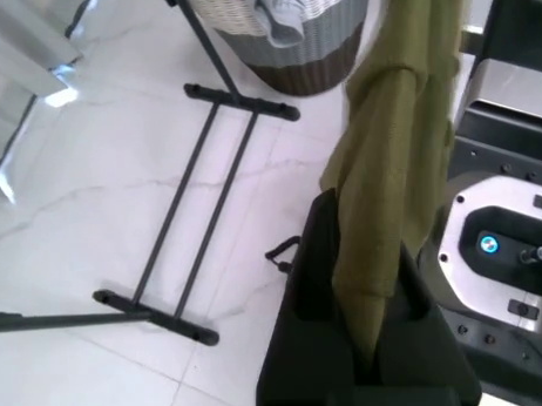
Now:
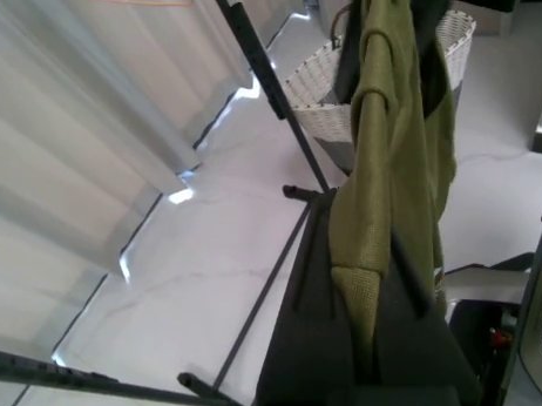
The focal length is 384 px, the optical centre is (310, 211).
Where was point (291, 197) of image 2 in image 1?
[194, 97]
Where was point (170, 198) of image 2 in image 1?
[48, 101]
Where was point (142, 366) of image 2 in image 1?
[50, 288]
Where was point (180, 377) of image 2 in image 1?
[95, 295]
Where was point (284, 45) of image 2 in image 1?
out of view
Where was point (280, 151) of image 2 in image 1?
[176, 43]
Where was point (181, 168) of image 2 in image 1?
[54, 62]
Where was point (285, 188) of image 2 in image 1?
[187, 87]
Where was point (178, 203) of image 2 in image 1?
[59, 106]
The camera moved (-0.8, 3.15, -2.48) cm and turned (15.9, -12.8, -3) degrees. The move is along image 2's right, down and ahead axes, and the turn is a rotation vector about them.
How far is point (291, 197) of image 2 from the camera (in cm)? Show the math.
In image 1: (194, 97)
Lens distortion: small
Corrected for the turn = (194, 97) rotated by (-15.9, 12.8, 3) degrees = (289, 206)
Shift in y = 206 - 197 = 9 px, too small to triangulate
Depth by eye ≈ 141.0 cm
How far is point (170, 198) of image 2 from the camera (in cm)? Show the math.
In image 1: (48, 101)
Lens distortion: small
Corrected for the turn = (48, 101) rotated by (-15.9, 12.8, 3) degrees = (169, 207)
Shift in y = 207 - 198 = 9 px, too small to triangulate
Depth by eye ≈ 160.7 cm
